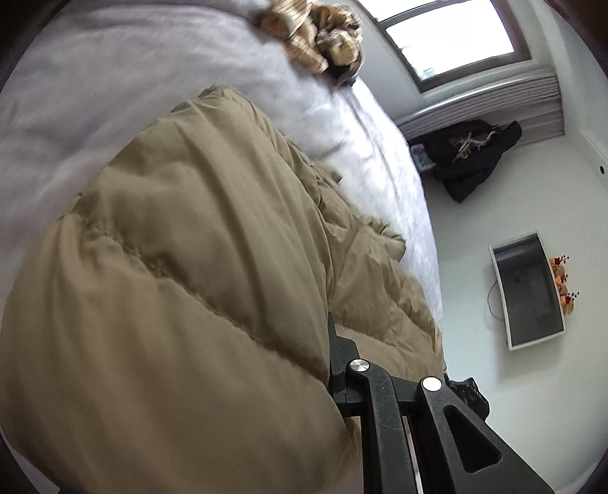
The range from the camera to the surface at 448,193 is 173 centimetres.
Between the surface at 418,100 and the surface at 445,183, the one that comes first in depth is the surface at 418,100.
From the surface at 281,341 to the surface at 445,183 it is 207 centimetres.
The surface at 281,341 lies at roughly 7 centimetres from the camera.
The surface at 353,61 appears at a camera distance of 58 centimetres.
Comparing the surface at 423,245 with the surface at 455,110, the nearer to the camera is the surface at 423,245.
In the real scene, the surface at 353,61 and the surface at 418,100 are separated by 125 centimetres, point to point.
